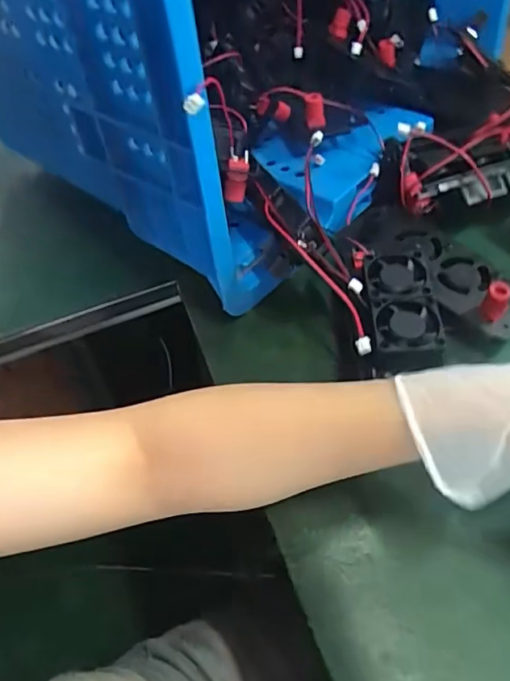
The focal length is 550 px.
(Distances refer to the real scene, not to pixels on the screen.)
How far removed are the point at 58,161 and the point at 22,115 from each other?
0.044 m

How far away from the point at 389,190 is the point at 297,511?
26.8cm

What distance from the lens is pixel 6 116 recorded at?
46.2 centimetres

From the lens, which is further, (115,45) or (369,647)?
(115,45)

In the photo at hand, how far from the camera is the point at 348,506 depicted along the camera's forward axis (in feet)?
0.988

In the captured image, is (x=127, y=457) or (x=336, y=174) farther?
(x=336, y=174)

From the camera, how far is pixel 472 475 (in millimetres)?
238

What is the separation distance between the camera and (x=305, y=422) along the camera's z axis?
0.272 metres

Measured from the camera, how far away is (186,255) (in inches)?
15.30

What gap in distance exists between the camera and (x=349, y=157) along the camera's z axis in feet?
1.520

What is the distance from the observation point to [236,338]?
38.8 centimetres

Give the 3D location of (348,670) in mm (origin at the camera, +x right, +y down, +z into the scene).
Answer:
(44, 157, 256)

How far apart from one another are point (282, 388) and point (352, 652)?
0.434ft

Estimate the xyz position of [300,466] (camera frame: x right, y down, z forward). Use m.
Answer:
(0.023, 0.063, 0.273)

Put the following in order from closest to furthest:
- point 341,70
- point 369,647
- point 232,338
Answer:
1. point 369,647
2. point 232,338
3. point 341,70

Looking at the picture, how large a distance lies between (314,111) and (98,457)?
1.031 feet

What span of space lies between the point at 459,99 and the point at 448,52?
0.185ft

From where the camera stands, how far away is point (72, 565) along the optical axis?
977 mm

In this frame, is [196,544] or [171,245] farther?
[196,544]

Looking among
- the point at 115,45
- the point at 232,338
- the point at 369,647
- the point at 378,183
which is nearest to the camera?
the point at 369,647

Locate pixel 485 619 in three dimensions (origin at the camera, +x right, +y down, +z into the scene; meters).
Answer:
(0.115, 0.139, 0.269)

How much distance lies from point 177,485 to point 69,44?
0.881 feet

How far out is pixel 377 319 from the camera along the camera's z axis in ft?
1.094
